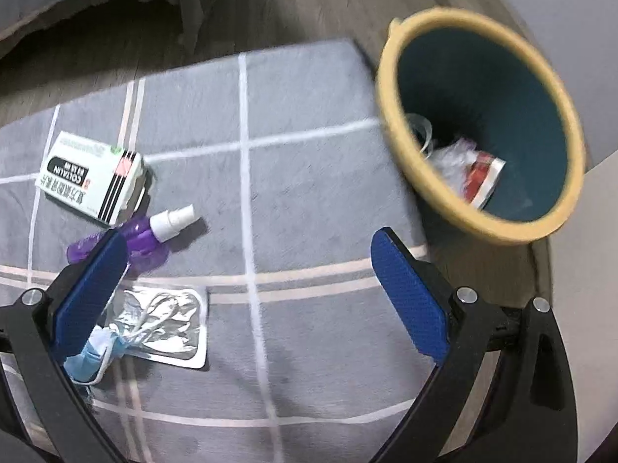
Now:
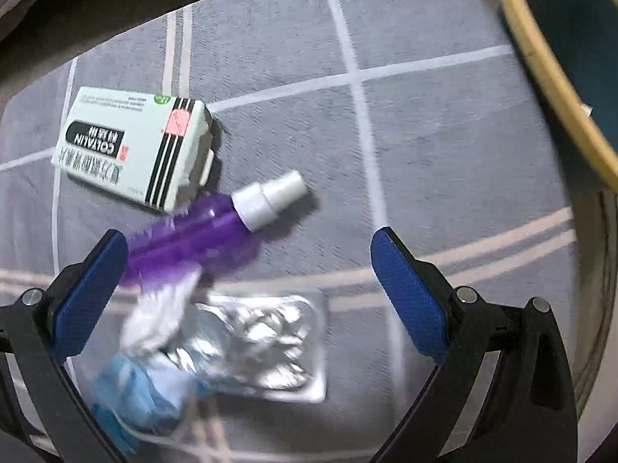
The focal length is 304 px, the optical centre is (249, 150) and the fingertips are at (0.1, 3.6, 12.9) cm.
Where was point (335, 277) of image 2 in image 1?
[215, 279]
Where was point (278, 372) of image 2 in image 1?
[173, 342]
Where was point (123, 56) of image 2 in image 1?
[93, 112]
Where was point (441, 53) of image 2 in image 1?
[313, 128]
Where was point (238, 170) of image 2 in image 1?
[159, 203]
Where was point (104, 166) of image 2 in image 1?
[73, 191]
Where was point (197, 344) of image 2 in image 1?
[122, 318]
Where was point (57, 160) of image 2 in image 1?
[39, 183]
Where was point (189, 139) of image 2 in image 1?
[129, 179]
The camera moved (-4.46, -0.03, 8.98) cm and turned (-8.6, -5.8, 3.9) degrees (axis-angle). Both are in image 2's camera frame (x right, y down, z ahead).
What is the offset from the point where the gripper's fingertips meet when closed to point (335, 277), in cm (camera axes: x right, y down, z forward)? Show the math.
Match in image 1: (215, 279)
Lens distortion: too large to triangulate
Depth by eye ~ 15.0 cm
Right of the camera ~ 4.7 cm
Down from the camera ~ 6.9 cm
Offset = (right, down, depth) - fingertips = (4.7, 6.9, 15.0) - (0.1, 3.6, 12.9) = (4.6, 3.3, 2.1) cm
Between the fingers? no
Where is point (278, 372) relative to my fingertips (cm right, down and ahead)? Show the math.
Match in image 1: (173, 342)
Lens distortion: significant, but it mostly cancels in the depth
Without the rotation = (173, 342) rotated by (8.6, 5.8, -3.9) degrees = (220, 284)
Shift in y = 284 - 372 = -88 px
Pixels from centre = 284 - 150 = 134 px
Depth = (focal length * move down - pixels from centre * move ahead) / shift = (304 * (-0.03) - 134 * 8.98) / (-88) = (-9.12 - 1203.32) / (-88) = -1212.44 / (-88) = 13.8 cm
Right of the camera ~ 1.7 cm
Down from the camera ~ 12.6 cm
Offset = (right, down, depth) - fingertips = (1.7, 12.6, 13.8) - (0.1, 3.6, 12.9) = (1.6, 9.0, 0.9) cm
Between the fingers? no
